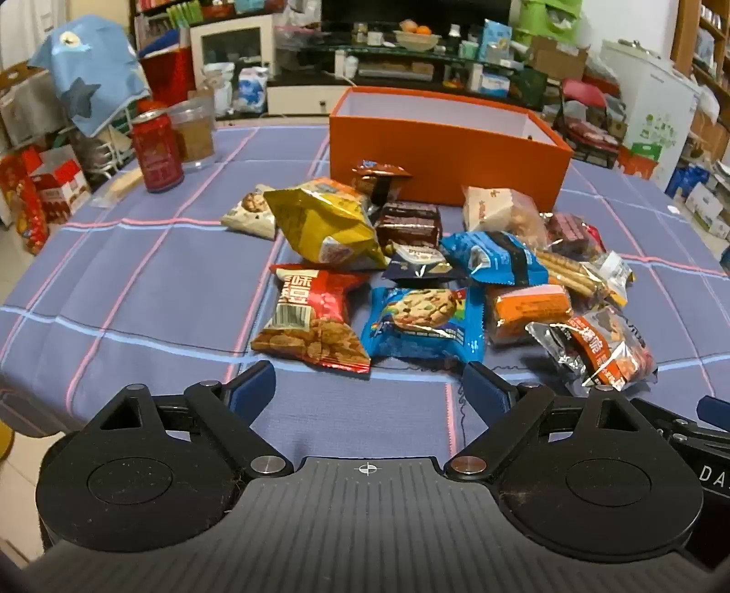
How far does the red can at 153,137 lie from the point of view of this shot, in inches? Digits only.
14.3
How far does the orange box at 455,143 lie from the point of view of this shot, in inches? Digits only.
13.5
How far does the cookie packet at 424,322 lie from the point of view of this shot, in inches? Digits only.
9.0
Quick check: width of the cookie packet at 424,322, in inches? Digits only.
2.0
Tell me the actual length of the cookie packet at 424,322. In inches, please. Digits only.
3.5
